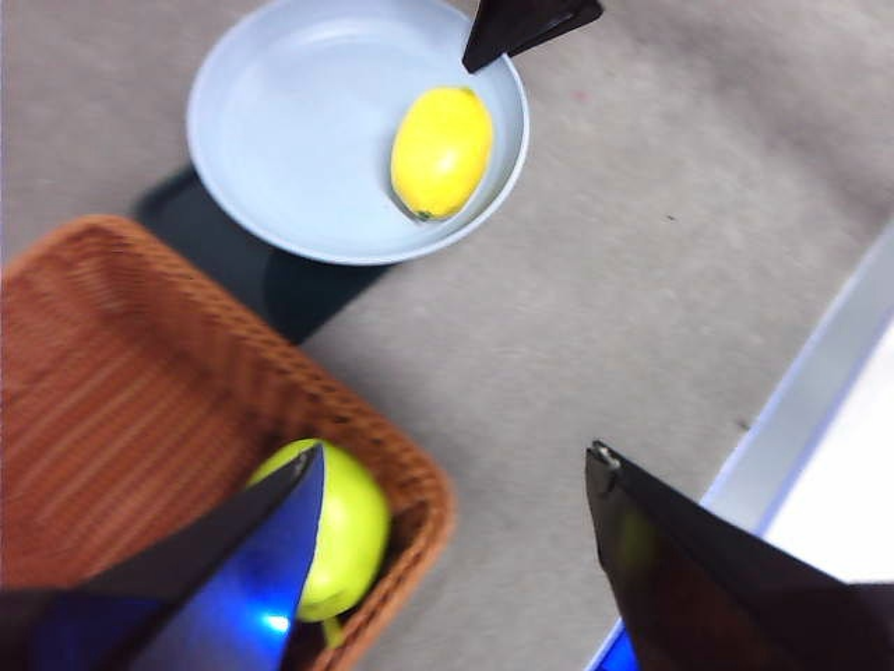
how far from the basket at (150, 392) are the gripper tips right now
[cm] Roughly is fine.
32 cm
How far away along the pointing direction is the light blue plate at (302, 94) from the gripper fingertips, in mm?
418 mm
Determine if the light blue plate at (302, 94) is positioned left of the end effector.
yes
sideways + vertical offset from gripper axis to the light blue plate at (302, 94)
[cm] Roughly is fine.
left 12 cm, up 7 cm
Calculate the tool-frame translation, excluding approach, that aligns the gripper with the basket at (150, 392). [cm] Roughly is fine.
left 19 cm, down 10 cm
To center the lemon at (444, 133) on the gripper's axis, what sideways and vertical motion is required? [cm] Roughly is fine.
left 1 cm, up 5 cm
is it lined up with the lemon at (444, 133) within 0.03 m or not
no
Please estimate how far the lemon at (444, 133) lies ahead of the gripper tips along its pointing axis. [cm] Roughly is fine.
34 cm
